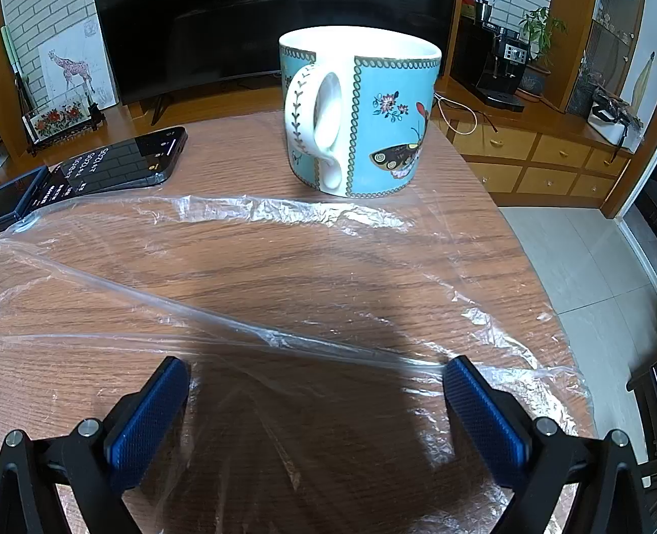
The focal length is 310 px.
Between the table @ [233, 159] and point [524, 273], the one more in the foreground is point [524, 273].
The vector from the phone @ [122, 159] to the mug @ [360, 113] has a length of eighteen centimetres.
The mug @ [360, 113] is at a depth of thirteen centimetres.
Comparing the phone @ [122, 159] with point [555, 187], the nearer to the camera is the phone @ [122, 159].
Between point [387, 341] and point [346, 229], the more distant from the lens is point [346, 229].
